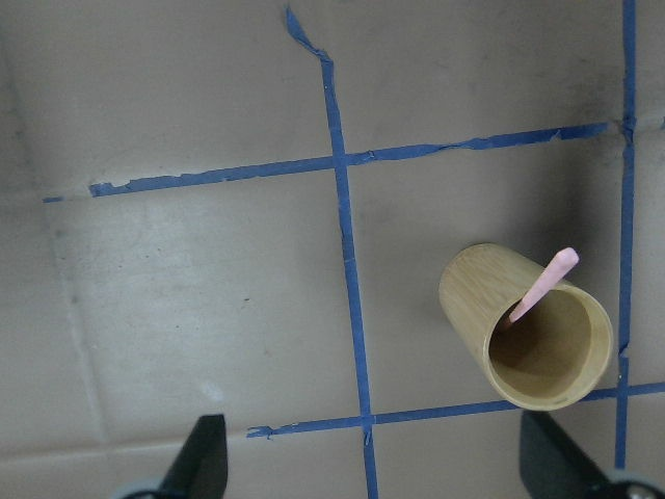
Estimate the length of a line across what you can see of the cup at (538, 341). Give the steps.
Real size ≈ 13.8 cm
Opposite edges: (440, 284), (599, 377)
Size in the image = √((599 - 440)² + (377 - 284)²) = 184 px
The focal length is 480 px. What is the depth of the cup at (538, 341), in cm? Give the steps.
Depth = focal length · real size / size in the image = 480 · 13.8 / 184 = 36.0 cm
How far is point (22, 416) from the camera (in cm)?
44.3
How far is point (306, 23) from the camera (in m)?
0.371
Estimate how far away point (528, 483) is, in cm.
14.0
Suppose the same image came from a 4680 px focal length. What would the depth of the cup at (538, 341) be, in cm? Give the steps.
Depth = focal length · real size / size in the image = 4680 · 13.8 / 184 = 351.0 cm
